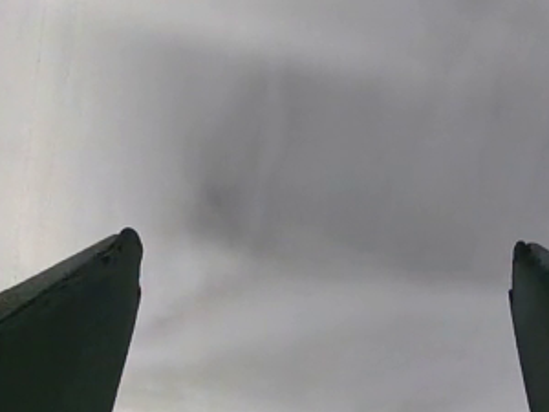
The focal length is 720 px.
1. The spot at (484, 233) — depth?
7.2 in
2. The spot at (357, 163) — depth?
7.0 in
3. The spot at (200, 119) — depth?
6.9 in
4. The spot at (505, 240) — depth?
7.3 in
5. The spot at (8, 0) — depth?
6.5 in
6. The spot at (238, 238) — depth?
7.4 in
